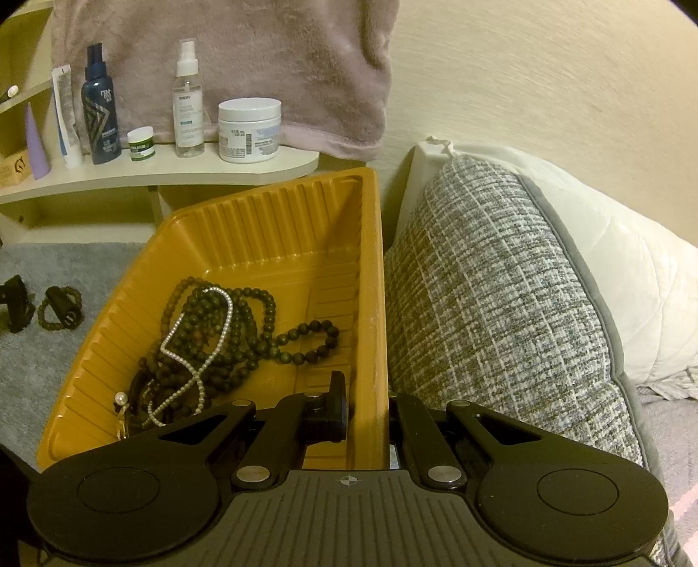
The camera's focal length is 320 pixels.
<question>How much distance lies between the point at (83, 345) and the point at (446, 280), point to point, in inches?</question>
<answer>9.9 inches</answer>
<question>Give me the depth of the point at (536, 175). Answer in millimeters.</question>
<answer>259 millimeters</answer>
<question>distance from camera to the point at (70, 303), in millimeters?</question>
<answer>222 millimeters</answer>
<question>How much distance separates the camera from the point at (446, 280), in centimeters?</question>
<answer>21.1 centimeters</answer>
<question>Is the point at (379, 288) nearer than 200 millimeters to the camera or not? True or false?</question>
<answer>True</answer>
